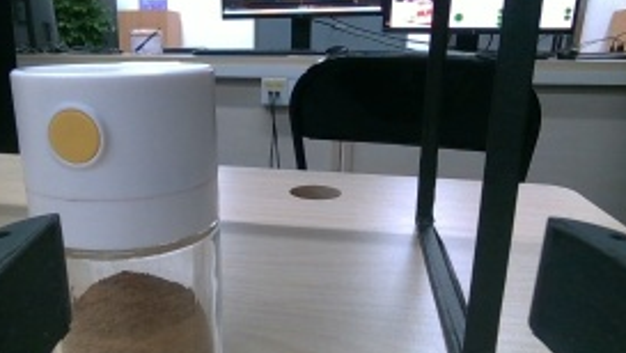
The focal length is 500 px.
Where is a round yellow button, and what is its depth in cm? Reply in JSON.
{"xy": [74, 129], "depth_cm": 12.8}
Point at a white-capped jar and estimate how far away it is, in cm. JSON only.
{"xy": [118, 143], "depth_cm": 13.0}
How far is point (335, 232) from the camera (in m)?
0.38
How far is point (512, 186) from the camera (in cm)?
18.3
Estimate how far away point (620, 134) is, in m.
1.40
